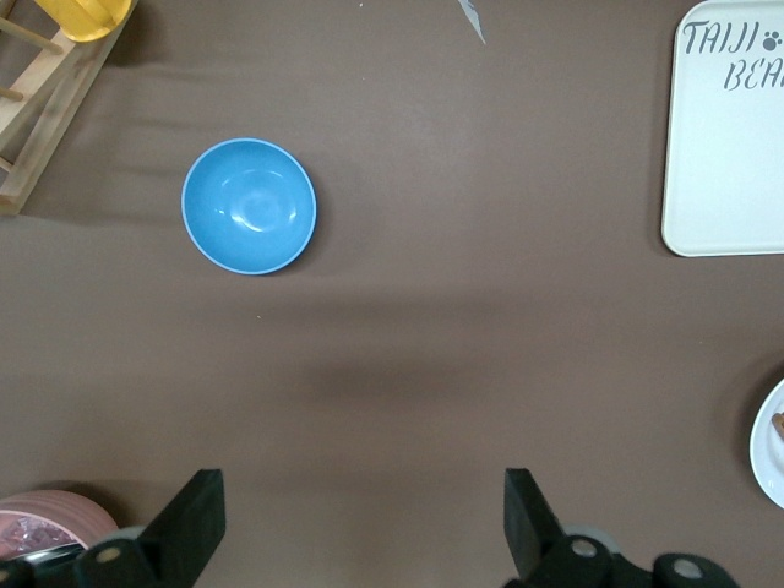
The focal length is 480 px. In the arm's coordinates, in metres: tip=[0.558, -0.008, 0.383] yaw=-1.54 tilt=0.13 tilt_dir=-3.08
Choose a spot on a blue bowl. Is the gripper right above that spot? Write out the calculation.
Blue bowl: at (249, 196)
Where the gripper would land: (385, 280)
Error right in the image ≈ -0.144 m
Error up in the image ≈ 0.095 m
Image right, in the arm's axes = (cos(yaw), sin(yaw)) = (cos(-1.54), sin(-1.54)) = (0.031, -1.000)
Image up, in the arm's axes = (-sin(yaw), cos(yaw)) = (1.000, 0.031)
Move = error right × image right + error up × image up = -0.144 × (0.031, -1.000) + 0.095 × (1.000, 0.031) = (0.091, 0.147) m
New position = tip + move = (0.558, -0.008) + (0.091, 0.147) = (0.649, 0.139) m
Distance to move = √(0.091² + 0.147²) = 0.173 m
Lined up (within 0.02 m)? 0.173 ≥ 0.02, so no
